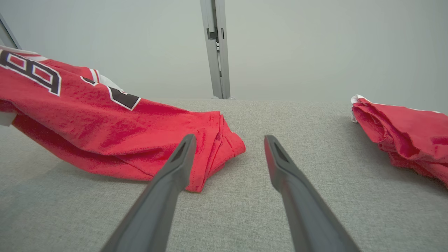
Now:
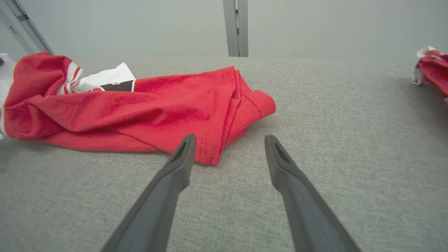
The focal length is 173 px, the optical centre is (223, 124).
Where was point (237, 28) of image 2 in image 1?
[220, 71]
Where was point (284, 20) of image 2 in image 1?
[259, 66]
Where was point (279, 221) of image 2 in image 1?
[245, 231]
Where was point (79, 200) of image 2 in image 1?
[89, 226]
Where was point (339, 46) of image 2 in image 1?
[305, 86]
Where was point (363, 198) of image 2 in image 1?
hidden
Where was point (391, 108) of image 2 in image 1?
[332, 143]
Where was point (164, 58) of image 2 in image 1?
[157, 101]
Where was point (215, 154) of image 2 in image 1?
[200, 183]
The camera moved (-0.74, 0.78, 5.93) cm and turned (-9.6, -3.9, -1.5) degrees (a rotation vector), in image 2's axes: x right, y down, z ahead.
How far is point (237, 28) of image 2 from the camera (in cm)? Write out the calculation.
In image 1: (220, 71)
Lens distortion: small
With the camera's turn undone = (220, 71) rotated by (9.6, 3.9, 1.5) degrees = (234, 37)
Parallax in y = 37 - 28 = 9 px, too small to triangulate
Estimated depth ≈ 59.5 cm
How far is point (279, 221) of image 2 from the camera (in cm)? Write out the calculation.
In image 1: (245, 231)
Lens distortion: small
With the camera's turn undone = (245, 231) rotated by (9.6, 3.9, 1.5) degrees = (253, 196)
Parallax in x = 253 - 279 = -26 px
Pixels from centre = 253 - 223 = 30 px
Depth = (focal length × move right - pixels from centre × move ahead) / parallax = (173 × (-0.74) - 30 × 5.93) / (-26) = (-128.02 - 177.9) / (-26) = -305.92 / (-26) = 11.8 cm
